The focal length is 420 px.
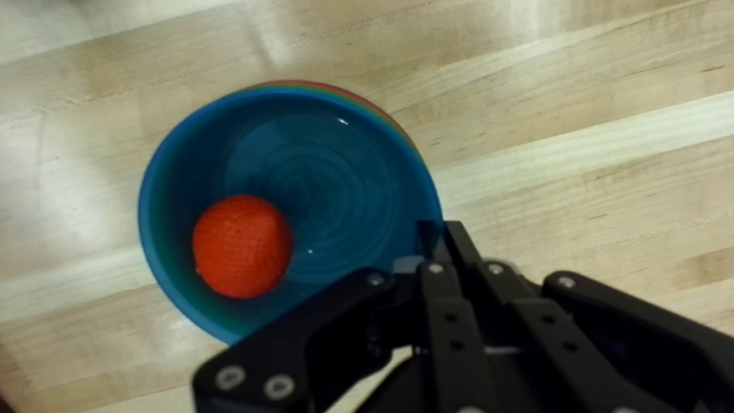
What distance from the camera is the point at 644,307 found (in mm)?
109

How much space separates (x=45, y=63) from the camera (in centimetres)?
20.3

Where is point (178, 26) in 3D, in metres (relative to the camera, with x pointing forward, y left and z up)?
(0.202, 0.091, 0.087)

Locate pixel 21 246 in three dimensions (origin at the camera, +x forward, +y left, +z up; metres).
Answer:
(0.236, 0.194, -0.022)

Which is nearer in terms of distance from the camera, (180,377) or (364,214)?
(364,214)

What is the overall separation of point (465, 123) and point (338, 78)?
0.073 meters

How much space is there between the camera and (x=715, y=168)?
255mm

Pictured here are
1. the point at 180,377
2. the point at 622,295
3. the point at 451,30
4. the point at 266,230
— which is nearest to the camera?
the point at 622,295

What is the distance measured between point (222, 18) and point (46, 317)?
20.7cm

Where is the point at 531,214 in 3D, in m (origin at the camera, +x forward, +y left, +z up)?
(0.255, -0.099, -0.005)

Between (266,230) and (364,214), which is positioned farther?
(364,214)

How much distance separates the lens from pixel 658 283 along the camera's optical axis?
0.284m

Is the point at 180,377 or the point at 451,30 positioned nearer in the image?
the point at 451,30

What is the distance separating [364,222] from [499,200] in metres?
0.089

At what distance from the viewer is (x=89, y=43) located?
20.1 cm

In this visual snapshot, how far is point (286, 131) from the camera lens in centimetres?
20.1

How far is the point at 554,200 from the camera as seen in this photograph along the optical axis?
25.3 cm

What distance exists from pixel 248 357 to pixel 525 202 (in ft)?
0.675

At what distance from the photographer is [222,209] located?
0.186 meters

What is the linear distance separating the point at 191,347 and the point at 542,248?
0.763 ft

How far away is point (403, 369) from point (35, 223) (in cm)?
24.0

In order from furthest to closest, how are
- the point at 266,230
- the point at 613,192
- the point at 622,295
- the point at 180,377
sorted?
the point at 180,377 → the point at 613,192 → the point at 266,230 → the point at 622,295

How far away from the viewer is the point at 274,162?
0.206 m
